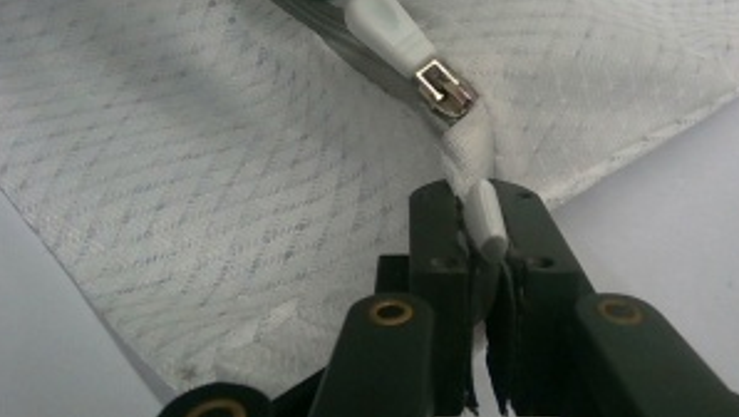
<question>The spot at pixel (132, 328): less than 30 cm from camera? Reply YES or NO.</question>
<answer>YES</answer>
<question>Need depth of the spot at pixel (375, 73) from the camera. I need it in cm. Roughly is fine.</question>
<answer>Somewhere near 15 cm.</answer>
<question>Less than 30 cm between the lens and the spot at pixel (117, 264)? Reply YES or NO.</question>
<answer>YES</answer>
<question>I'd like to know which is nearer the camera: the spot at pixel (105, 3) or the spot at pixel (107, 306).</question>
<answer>The spot at pixel (107, 306) is nearer.</answer>
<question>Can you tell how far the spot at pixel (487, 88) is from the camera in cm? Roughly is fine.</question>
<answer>Around 14 cm.</answer>
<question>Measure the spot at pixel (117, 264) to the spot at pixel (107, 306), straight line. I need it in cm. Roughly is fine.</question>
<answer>Around 1 cm, point to point.</answer>
